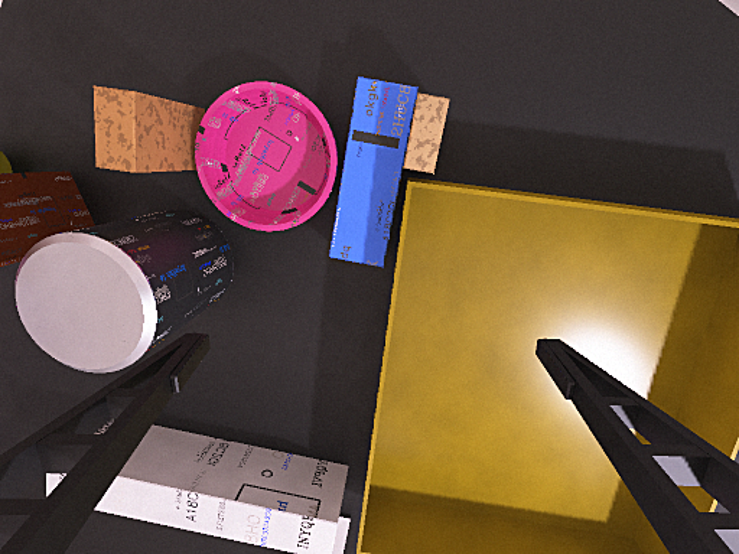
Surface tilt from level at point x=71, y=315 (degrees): 0 deg
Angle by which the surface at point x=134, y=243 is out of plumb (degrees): 0 deg
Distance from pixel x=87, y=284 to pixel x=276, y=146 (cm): 14 cm
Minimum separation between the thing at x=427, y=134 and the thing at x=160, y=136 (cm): 14 cm
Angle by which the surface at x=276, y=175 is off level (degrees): 0 deg
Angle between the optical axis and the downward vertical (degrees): 15 deg
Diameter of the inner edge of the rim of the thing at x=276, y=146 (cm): 8 cm
